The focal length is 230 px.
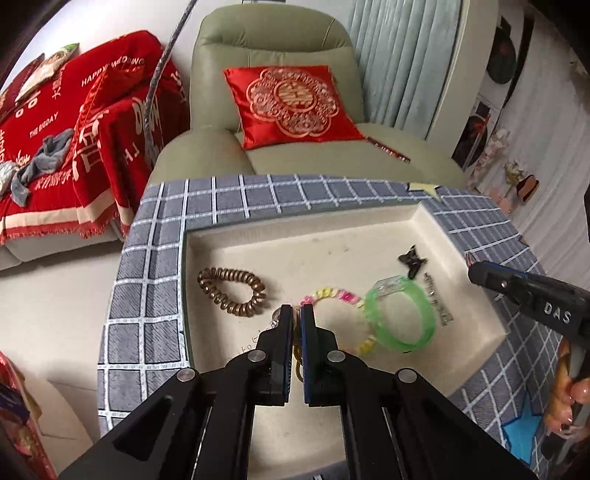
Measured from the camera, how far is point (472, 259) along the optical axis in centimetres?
26.8

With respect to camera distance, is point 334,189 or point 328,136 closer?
point 334,189

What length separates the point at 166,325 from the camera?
0.546 feet

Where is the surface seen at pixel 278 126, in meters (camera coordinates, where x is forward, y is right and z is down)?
(0.602, -0.055, -0.374)

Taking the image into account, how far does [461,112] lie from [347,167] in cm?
84.6

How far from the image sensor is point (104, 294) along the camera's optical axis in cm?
67.6

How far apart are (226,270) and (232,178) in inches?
6.55

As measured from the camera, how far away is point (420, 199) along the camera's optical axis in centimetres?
34.6

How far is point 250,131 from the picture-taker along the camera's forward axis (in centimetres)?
60.5

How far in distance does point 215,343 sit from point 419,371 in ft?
0.580

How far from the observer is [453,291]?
0.224 meters

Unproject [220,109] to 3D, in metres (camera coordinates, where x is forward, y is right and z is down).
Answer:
(0.683, -0.284, -0.523)

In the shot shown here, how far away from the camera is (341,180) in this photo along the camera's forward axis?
33.8cm

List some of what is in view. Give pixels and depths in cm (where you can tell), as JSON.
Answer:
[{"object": "brown coil hair tie", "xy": [232, 292]}, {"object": "red throw", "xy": [74, 122]}, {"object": "green armchair", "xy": [276, 31]}, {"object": "cream tray", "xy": [258, 229], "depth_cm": 22.0}, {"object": "pink-yellow bead bracelet", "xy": [331, 295]}, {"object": "silver bar clip", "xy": [436, 299], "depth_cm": 20.8}]

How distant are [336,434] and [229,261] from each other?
0.179 m

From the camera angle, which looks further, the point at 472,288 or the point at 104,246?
the point at 104,246

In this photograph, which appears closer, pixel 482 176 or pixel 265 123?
pixel 265 123

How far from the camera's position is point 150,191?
10.59 inches
